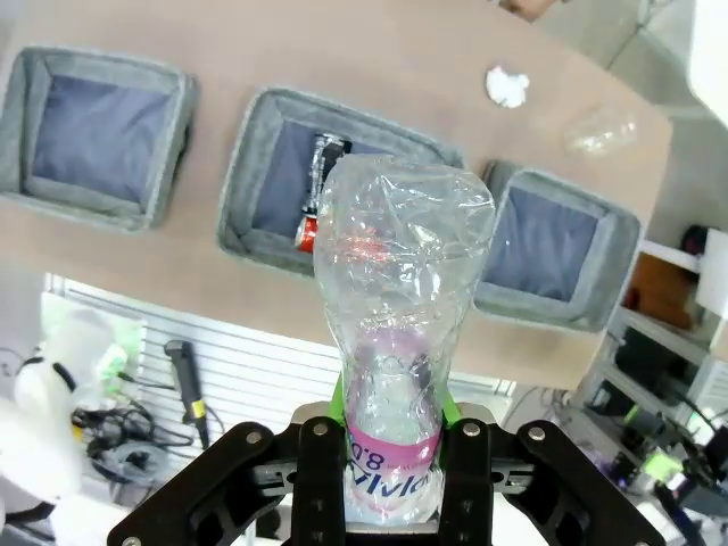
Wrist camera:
the spot at (620, 413) observed depth: 1.716 meters
the spot at (482, 109) / the spot at (620, 413) distance: 1.831 meters
farther from viewpoint the spot at (482, 109) vs the spot at (209, 357): the spot at (209, 357)
depth order the spot at (83, 139) vs the spot at (96, 470) - farther: the spot at (96, 470)
the spot at (209, 357) / the spot at (83, 139) distance: 0.470 meters
camera-nearest of the spot at (255, 183) and the spot at (151, 329): the spot at (255, 183)
